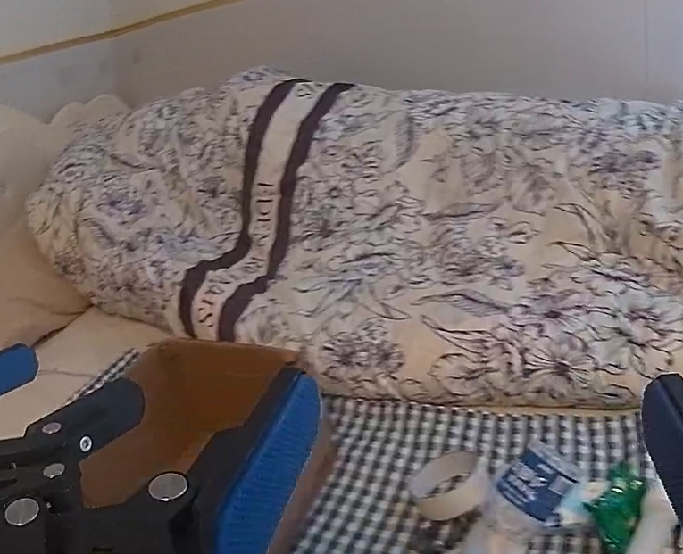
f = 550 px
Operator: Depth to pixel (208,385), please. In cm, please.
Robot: 66.6 cm from the camera.
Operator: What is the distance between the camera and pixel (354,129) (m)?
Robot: Roughly 1.000 m.
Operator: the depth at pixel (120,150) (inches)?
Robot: It's 44.9 in away.
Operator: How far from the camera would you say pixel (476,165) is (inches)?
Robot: Roughly 34.6 in.
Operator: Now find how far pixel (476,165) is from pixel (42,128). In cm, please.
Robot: Straight line: 134.5 cm.
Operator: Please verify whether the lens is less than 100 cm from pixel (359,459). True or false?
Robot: True.
